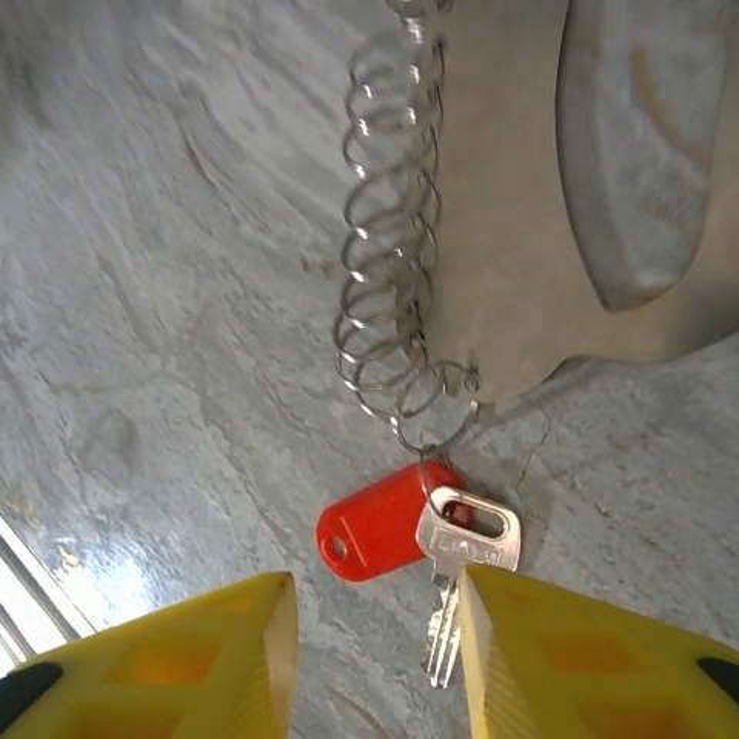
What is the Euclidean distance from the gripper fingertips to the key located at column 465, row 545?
5.6cm
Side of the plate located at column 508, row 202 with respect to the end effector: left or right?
right
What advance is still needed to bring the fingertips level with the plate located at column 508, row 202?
7.0cm
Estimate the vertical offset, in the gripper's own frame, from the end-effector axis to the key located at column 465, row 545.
2.8cm down
